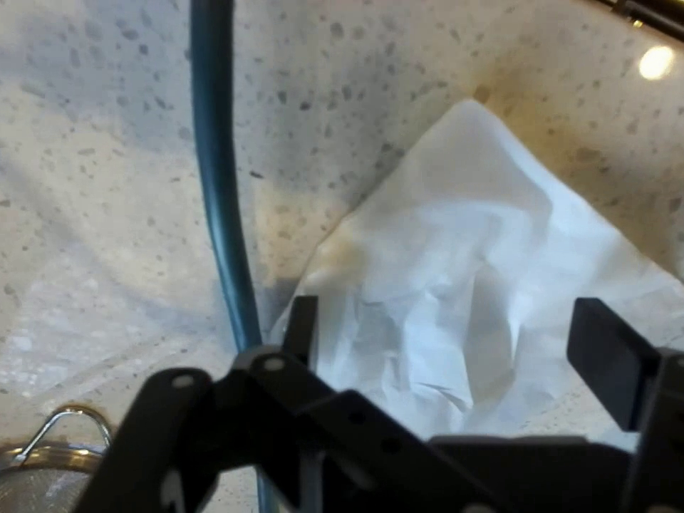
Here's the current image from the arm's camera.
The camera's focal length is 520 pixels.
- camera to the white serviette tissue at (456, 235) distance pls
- 15.2 cm.
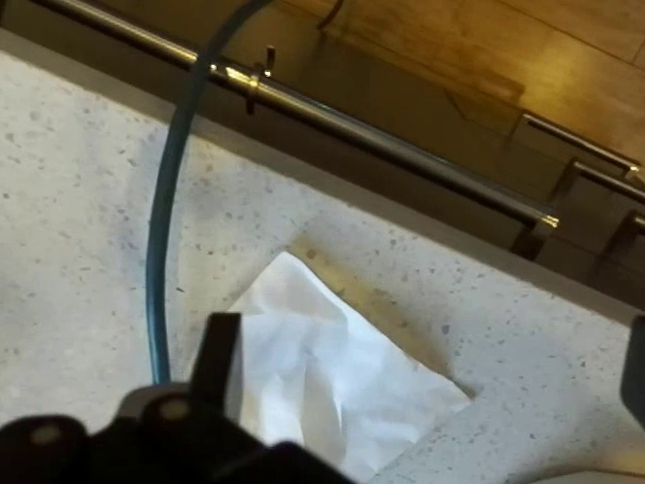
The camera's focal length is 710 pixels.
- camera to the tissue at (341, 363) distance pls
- 34.0 cm.
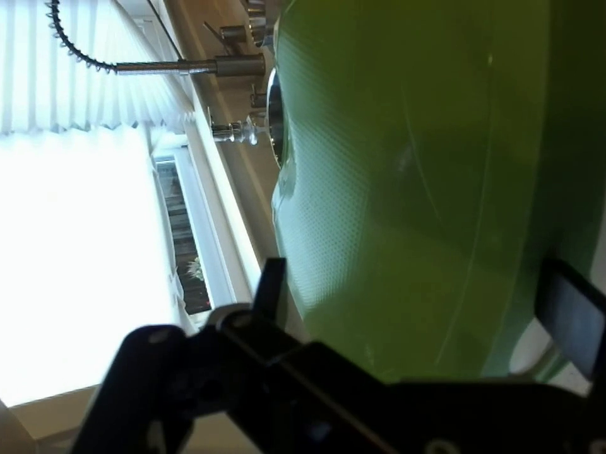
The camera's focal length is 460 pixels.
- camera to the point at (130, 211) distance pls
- 94.2 cm.
